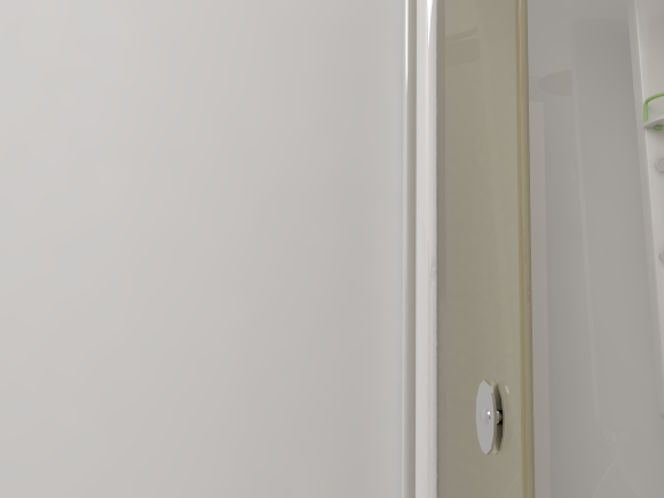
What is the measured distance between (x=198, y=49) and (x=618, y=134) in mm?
898

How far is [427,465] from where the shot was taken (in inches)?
63.6

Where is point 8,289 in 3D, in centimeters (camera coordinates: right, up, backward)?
(-60, -8, -195)

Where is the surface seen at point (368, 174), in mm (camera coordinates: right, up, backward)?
(75, 152, -2087)

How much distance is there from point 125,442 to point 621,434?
98 cm

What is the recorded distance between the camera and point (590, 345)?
2052 millimetres

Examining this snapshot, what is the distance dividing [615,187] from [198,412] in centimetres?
98

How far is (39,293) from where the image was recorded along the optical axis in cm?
196

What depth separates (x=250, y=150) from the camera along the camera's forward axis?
207 centimetres

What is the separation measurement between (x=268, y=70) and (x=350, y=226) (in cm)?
36

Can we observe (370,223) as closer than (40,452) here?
No

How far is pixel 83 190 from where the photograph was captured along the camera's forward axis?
2005 mm

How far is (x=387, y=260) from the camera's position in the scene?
206 cm

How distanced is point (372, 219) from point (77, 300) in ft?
1.96

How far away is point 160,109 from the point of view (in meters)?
2.06

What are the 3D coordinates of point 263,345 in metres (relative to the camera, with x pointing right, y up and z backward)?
(-0.13, -0.19, -1.99)

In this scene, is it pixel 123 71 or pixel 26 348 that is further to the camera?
pixel 123 71

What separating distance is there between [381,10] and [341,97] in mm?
214

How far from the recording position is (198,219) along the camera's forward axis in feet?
6.64

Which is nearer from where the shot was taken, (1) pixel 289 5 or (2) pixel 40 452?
(2) pixel 40 452

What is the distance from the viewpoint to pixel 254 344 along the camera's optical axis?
1988 mm
